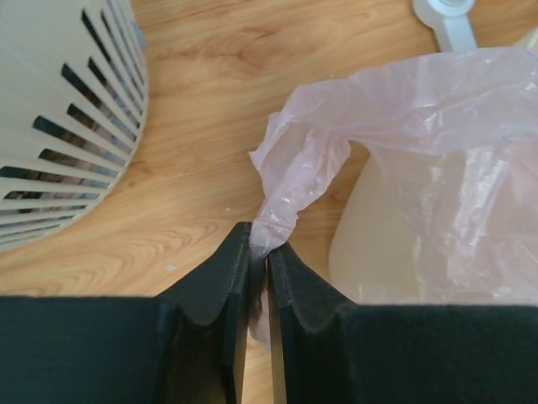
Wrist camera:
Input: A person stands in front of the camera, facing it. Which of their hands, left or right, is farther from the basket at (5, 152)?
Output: left
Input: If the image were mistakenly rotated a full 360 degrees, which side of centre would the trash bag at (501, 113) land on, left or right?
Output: right
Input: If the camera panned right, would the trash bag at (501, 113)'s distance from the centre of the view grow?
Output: no
